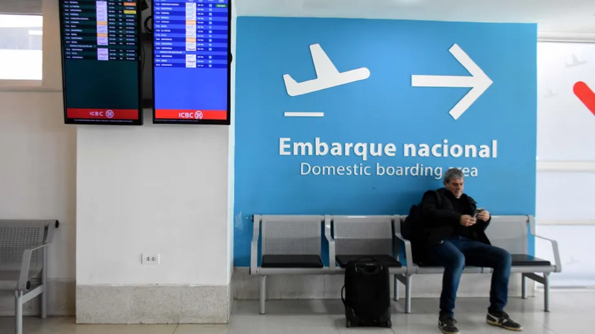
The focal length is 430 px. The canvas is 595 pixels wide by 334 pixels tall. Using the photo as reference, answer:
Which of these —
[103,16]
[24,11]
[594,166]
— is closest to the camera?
[103,16]

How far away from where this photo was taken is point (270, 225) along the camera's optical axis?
4.34 m

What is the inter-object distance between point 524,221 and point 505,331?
4.54 ft

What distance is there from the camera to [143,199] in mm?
3645

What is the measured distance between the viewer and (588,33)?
482 cm

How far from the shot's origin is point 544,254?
189 inches

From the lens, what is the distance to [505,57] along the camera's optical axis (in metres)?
4.56

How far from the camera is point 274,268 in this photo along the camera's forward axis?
384cm

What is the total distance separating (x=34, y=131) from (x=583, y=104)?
569 centimetres

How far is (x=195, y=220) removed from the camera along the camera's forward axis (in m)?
3.67

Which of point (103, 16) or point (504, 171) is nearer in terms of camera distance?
point (103, 16)

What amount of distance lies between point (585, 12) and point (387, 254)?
309 cm

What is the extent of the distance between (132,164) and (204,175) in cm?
61

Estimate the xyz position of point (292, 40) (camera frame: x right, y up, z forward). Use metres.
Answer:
(-0.05, 1.31, 4.45)

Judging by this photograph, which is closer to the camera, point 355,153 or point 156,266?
point 156,266

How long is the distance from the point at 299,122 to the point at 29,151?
2.54 m

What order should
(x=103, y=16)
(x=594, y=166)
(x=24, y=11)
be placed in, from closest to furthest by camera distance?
(x=103, y=16)
(x=24, y=11)
(x=594, y=166)

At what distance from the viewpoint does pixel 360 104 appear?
14.7 feet

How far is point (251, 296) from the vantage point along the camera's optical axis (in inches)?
175

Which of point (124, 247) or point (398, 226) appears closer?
point (124, 247)

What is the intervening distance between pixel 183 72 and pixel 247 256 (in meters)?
2.00

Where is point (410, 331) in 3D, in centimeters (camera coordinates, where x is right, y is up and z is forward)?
(93, -136, 357)

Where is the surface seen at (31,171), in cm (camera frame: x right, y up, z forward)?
(-243, -4, 394)
